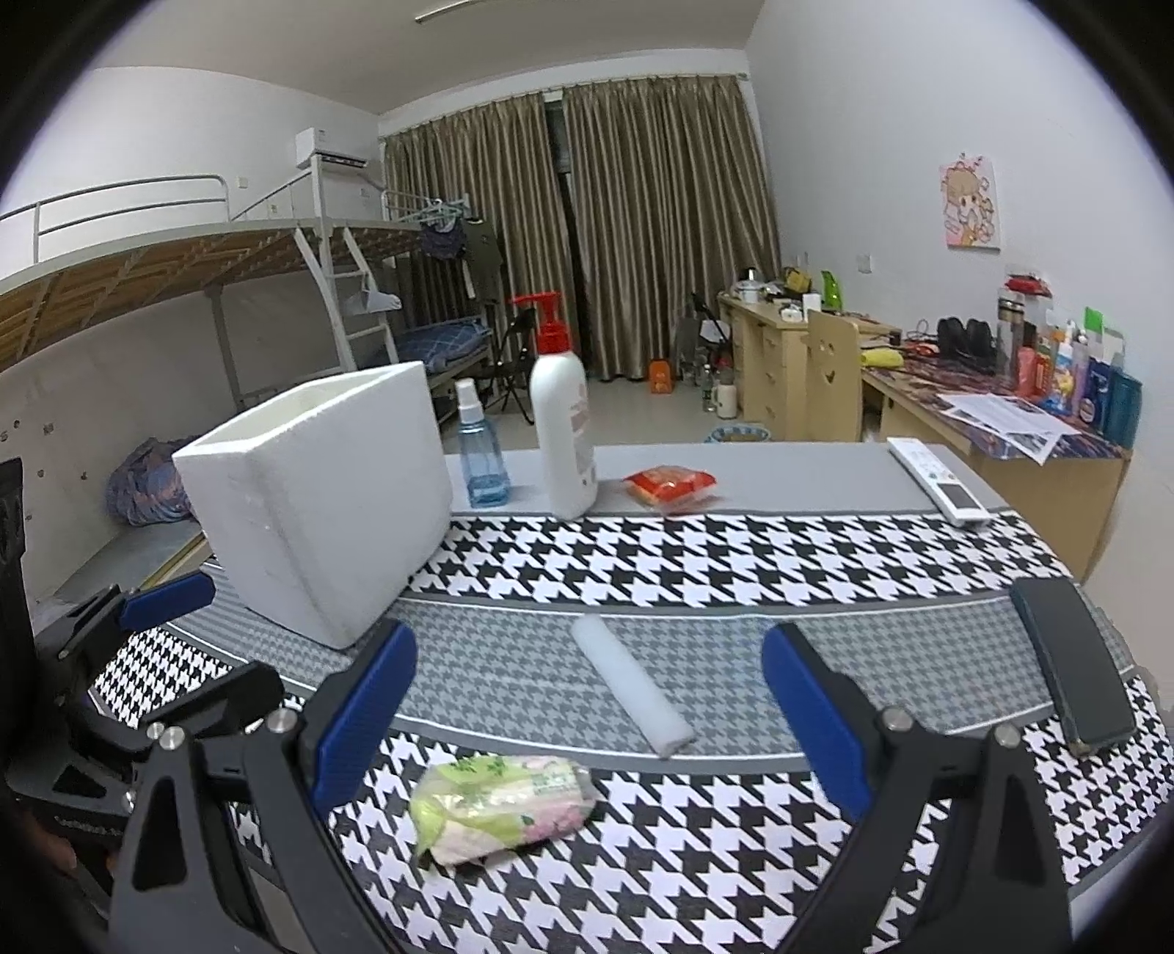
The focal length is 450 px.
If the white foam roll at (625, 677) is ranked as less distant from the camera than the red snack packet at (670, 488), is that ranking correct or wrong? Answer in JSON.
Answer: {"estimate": "correct"}
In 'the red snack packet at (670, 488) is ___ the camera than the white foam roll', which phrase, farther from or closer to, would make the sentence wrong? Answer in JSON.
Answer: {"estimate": "closer to"}
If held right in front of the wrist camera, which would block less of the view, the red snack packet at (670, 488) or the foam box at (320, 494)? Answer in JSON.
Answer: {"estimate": "the red snack packet"}
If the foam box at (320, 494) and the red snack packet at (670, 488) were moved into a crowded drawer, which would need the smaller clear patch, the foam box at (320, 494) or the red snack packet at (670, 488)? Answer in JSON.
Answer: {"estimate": "the red snack packet"}
